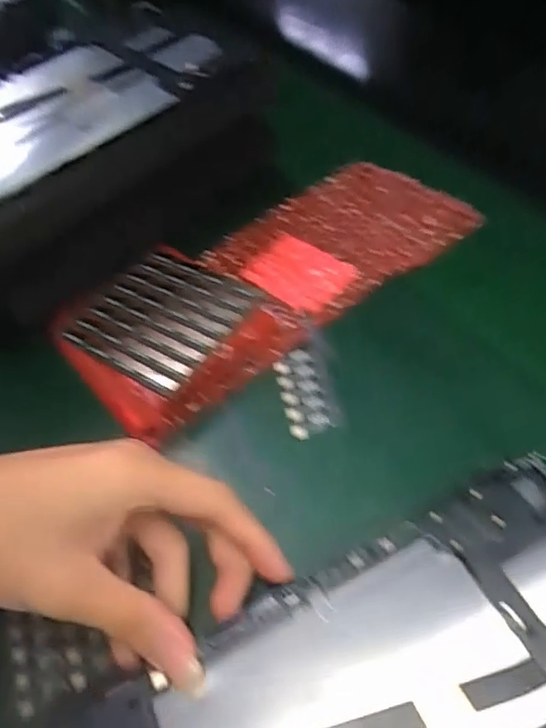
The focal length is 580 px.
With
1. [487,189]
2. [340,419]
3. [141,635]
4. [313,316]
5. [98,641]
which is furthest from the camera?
[487,189]

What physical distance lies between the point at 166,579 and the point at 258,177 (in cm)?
40.4

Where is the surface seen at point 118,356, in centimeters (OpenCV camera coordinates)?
(-9.8, -0.5, 36.5)

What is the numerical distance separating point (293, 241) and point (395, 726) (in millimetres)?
317

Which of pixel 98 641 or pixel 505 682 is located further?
pixel 98 641

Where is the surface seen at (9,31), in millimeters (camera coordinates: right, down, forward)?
(-263, -332, 575)

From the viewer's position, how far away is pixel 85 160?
0.344 m

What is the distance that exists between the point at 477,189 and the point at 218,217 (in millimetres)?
636

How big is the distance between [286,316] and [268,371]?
0.149ft

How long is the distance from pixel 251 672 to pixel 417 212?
34.2 cm

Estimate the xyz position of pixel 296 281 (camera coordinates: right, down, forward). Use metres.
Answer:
(0.017, -0.058, 0.407)

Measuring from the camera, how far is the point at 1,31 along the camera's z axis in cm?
56.9

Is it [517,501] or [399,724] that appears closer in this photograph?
[399,724]

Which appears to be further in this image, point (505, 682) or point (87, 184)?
point (87, 184)

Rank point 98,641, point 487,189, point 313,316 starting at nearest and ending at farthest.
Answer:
point 98,641
point 313,316
point 487,189

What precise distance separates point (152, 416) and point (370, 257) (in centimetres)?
19.0

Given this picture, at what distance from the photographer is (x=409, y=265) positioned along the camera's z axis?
41.4 cm

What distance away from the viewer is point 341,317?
38.0cm

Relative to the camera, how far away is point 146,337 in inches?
14.58

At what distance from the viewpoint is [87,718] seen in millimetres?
233

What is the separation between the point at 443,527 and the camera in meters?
0.255

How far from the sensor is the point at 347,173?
481 millimetres

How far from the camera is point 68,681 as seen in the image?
26.7 centimetres
